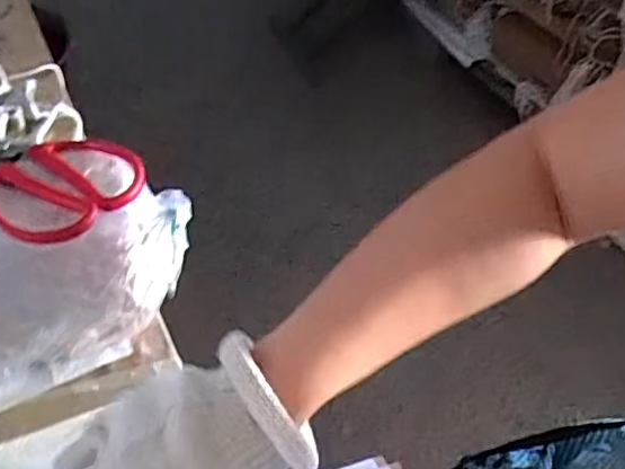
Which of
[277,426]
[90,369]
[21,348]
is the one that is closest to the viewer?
[277,426]

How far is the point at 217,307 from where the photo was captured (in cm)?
62.6

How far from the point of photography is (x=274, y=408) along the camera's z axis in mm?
287

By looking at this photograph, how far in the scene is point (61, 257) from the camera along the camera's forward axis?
0.38 meters

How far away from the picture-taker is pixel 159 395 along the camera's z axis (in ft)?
1.00

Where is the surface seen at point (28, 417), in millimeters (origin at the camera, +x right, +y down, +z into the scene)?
(-172, 111, 372)

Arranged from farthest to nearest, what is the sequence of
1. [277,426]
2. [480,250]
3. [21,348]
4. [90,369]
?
[90,369] → [21,348] → [480,250] → [277,426]

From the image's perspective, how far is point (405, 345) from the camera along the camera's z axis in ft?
1.08

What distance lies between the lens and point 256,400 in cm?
28.7

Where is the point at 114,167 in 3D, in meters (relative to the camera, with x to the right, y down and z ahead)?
(-0.137, -0.046, 0.428)

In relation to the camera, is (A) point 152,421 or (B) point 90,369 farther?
(B) point 90,369

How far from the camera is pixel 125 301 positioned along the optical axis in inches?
15.12

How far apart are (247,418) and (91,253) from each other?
0.529ft

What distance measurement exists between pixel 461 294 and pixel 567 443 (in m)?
0.20

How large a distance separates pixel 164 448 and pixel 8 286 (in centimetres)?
15.0

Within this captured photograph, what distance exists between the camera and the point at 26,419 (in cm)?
37.1

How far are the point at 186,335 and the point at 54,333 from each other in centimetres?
27.3

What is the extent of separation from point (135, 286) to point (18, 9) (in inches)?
15.34

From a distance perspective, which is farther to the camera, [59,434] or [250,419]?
[59,434]

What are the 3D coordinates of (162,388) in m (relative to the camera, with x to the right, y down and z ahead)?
(-0.074, 0.076, 0.308)

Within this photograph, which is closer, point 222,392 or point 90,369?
point 222,392

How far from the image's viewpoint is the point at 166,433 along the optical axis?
0.29 meters
